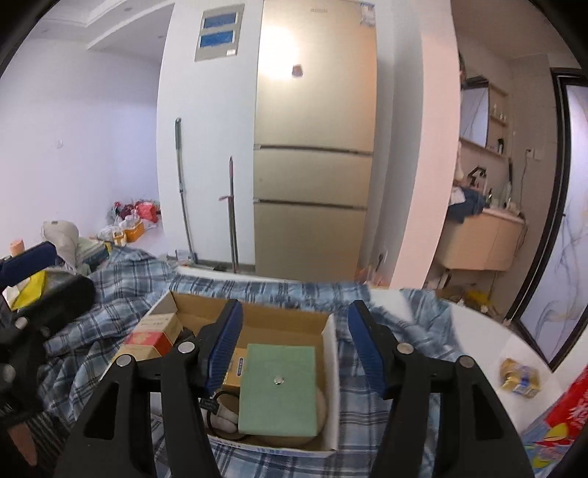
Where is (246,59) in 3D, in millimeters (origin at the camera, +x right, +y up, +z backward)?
(-311, 1242, -1104)

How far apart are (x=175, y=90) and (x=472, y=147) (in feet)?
7.356

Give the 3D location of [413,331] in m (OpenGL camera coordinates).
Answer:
(0.153, -0.109, -0.243)

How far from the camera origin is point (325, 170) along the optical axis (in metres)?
0.928

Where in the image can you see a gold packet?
(520,377)

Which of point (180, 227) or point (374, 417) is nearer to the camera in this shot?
point (374, 417)

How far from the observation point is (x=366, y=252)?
1664 millimetres

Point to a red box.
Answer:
(559,427)

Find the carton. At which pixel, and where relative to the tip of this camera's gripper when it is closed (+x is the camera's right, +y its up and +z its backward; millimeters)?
(154, 333), offset (-152, -59, -70)

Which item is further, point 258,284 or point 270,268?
point 270,268

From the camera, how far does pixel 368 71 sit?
0.717 metres

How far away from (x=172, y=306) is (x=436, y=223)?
4.071 feet

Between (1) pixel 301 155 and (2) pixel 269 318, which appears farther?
(1) pixel 301 155

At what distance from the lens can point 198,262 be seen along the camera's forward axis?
179.1cm

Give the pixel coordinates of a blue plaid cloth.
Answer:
(415, 324)

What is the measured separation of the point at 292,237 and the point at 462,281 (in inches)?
67.66

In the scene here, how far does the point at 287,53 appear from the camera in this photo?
0.709 meters

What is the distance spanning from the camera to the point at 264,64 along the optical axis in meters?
0.740

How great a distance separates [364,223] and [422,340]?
825mm

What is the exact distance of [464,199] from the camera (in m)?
0.951

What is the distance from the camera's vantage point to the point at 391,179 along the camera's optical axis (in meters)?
1.295
